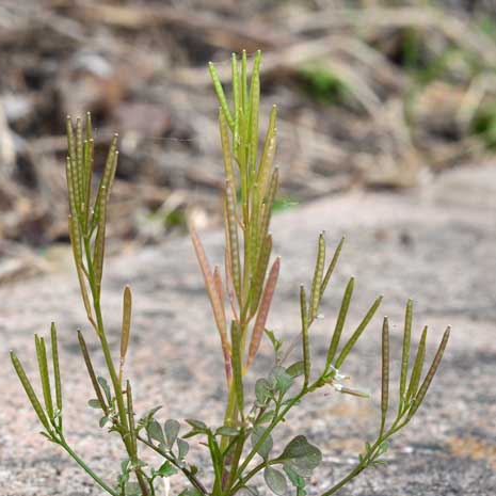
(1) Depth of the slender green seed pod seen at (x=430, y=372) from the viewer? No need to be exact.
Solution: 27 cm
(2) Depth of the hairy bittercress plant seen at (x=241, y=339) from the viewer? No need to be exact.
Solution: 28 cm
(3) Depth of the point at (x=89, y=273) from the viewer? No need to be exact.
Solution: 27 cm
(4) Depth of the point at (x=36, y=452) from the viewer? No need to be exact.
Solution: 36 cm
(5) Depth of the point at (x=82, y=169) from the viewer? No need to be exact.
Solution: 26 cm
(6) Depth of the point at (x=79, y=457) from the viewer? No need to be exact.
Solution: 36 cm
